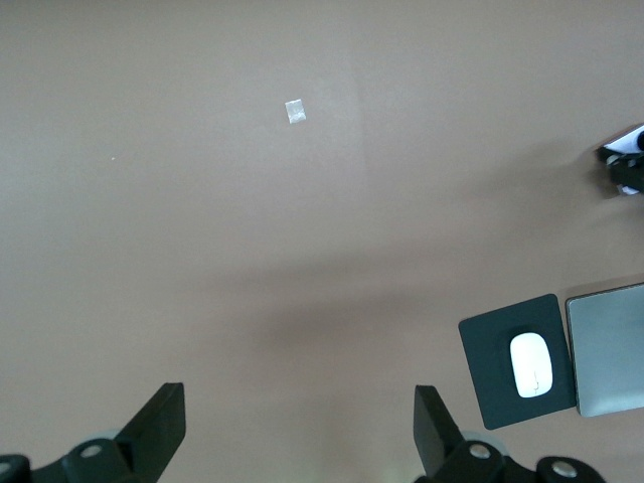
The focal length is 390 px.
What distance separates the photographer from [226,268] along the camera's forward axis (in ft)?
1.99

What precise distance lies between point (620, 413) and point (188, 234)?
769 mm

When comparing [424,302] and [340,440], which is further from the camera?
[340,440]

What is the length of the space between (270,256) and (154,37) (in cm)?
35.1

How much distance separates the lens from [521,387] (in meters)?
0.63

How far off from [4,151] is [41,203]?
8.9 cm

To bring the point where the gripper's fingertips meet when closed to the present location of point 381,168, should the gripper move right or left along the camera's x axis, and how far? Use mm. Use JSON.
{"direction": "right", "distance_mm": 95}

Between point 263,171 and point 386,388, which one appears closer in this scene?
point 263,171

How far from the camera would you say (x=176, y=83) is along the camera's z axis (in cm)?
55.6

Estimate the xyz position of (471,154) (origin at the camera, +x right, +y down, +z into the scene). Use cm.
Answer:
(21.7, -13.6, 57.6)

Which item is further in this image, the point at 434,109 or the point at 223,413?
the point at 223,413

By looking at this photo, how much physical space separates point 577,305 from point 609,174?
20.5 centimetres

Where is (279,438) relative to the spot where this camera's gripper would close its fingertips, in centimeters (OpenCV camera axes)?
(-6.8, 26.5, 49.5)

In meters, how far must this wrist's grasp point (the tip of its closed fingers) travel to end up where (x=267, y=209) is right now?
0.45

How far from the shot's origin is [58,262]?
603 millimetres

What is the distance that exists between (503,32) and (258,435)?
0.73 m

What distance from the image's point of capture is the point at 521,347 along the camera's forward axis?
617 mm

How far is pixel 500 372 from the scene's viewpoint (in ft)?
2.09

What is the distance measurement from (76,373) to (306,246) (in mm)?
436

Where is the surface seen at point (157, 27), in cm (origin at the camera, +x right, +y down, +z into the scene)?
(-23.5, -30.6, 54.2)

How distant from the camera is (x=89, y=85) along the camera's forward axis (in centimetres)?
55.6

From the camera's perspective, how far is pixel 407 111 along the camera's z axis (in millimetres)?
565

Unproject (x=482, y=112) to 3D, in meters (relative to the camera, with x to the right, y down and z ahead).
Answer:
(0.229, -0.195, 0.565)

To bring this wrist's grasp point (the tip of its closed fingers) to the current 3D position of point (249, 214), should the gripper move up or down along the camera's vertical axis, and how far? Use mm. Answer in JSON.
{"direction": "up", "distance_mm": 109}

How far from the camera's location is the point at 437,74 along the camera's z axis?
0.56 meters
